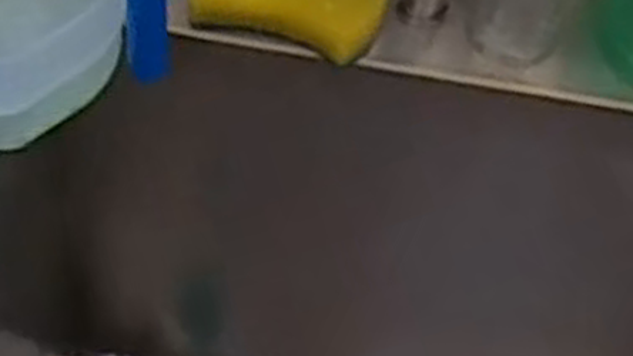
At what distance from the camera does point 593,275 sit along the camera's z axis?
0.939 metres

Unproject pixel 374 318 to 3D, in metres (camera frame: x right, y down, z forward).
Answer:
(0.050, 0.125, 0.966)

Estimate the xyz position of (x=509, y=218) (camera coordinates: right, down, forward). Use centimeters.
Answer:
(16.1, 3.5, 94.4)

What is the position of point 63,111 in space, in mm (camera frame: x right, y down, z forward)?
(-126, -33, 524)

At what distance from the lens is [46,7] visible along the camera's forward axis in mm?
533

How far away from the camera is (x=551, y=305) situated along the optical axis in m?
0.954

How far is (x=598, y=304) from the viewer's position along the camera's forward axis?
0.943m

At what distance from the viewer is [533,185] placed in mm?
930

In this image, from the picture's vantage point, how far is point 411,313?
0.967m

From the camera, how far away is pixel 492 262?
0.956m

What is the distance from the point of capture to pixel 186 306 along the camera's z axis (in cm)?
86.3

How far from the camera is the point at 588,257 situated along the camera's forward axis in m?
0.937
